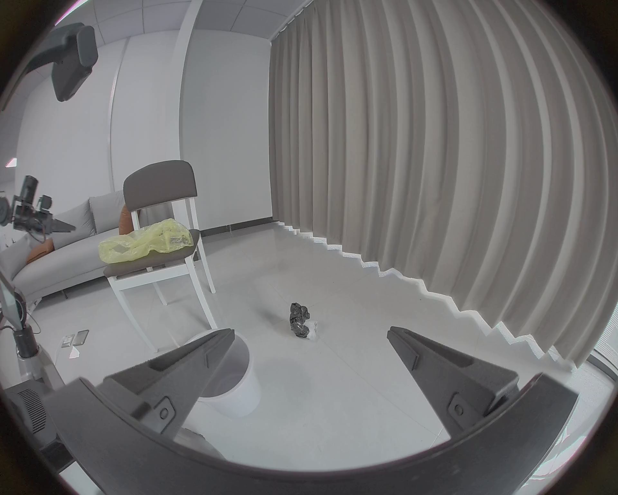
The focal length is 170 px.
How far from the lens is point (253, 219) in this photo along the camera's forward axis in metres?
2.37

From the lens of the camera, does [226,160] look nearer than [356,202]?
No

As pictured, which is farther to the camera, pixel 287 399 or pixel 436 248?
pixel 436 248

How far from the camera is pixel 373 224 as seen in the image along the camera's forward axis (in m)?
1.16

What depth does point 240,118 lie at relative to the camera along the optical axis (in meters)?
1.77

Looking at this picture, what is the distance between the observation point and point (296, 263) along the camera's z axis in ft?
4.44

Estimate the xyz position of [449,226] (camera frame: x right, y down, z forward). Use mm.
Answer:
(758, -121, 715)

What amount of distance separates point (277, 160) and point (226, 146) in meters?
0.70

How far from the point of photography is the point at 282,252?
1563mm

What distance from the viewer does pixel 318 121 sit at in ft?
4.28

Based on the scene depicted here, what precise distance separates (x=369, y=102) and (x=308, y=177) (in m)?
0.93

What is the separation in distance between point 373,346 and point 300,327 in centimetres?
33.4

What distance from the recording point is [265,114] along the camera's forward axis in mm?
1925

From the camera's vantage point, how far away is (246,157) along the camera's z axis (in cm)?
202.1

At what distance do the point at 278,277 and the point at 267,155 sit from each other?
6.179ft

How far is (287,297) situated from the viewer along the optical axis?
0.97 m

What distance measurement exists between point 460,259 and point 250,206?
2375 mm

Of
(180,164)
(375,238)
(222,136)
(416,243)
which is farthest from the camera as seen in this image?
(222,136)

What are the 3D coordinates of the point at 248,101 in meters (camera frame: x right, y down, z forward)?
(-0.791, -1.993, 1.734)

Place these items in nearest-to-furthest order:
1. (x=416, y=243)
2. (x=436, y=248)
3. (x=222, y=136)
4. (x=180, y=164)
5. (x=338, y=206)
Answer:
1. (x=180, y=164)
2. (x=436, y=248)
3. (x=416, y=243)
4. (x=338, y=206)
5. (x=222, y=136)

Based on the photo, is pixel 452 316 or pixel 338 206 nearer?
pixel 452 316

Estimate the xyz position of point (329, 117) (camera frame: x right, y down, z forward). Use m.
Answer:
(0.182, -1.074, 1.144)

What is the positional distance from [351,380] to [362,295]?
524 mm
